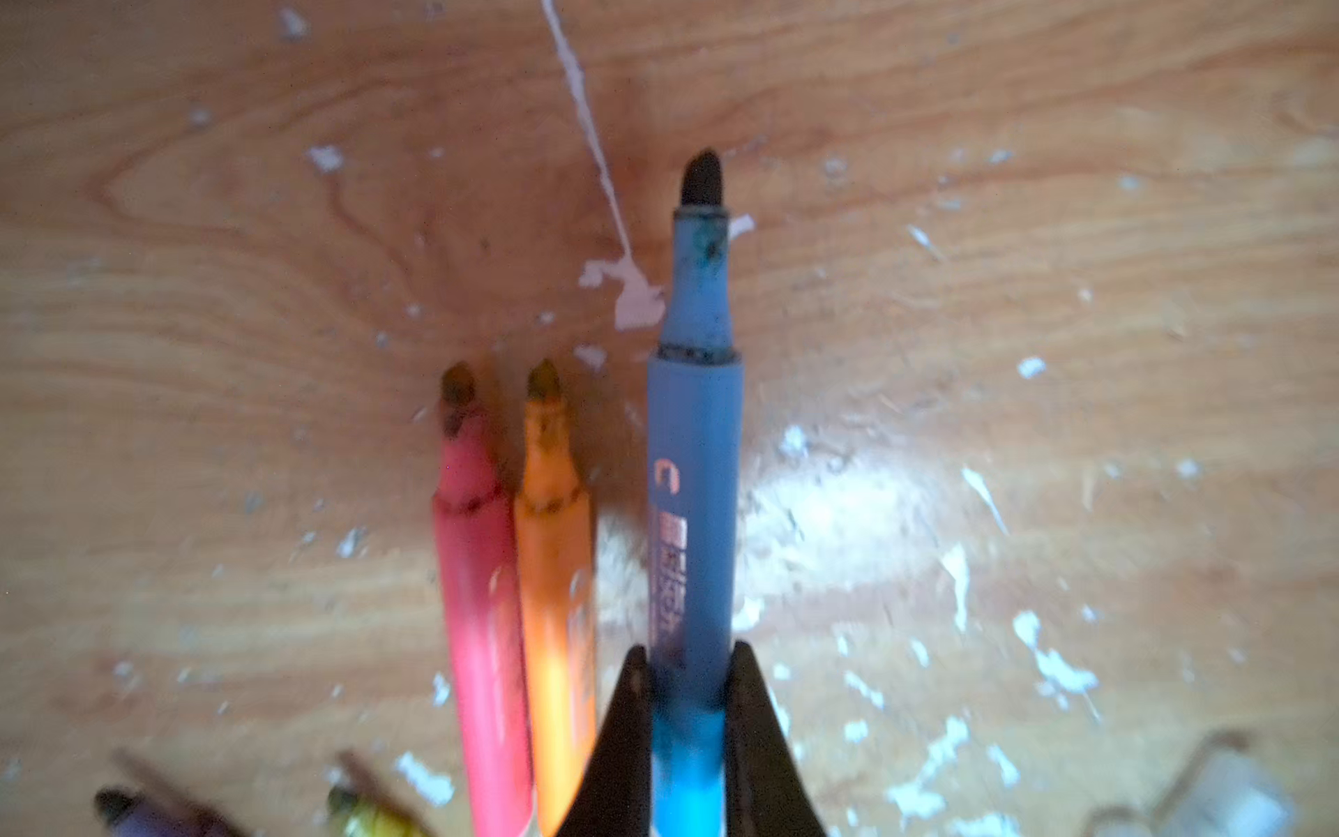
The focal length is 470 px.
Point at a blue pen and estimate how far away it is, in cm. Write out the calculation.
Location: (694, 370)
Edges: (648, 493), (736, 493)
Size in pixels = 736 - 648 = 88 px
True size ≈ 1.3 cm
Distance = focal length * true size / size in pixels = 470 * 1.3 / 88 = 6.9 cm
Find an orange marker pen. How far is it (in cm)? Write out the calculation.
Location: (555, 550)
Edges: (521, 600), (593, 595)
Size in pixels = sqrt((593 - 521)^2 + (600 - 595)^2) = 72 px
True size ≈ 1.5 cm
Distance = focal length * true size / size in pixels = 470 * 1.5 / 72 = 9.8 cm
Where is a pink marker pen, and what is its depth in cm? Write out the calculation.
Location: (471, 503)
Edges: (444, 604), (518, 597)
Size in pixels = sqrt((518 - 444)^2 + (604 - 597)^2) = 74 px
True size ≈ 1.5 cm
Distance = focal length * true size / size in pixels = 470 * 1.5 / 74 = 9.5 cm
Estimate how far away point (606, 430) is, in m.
0.100
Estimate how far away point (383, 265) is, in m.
0.088
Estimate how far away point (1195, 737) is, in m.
0.134
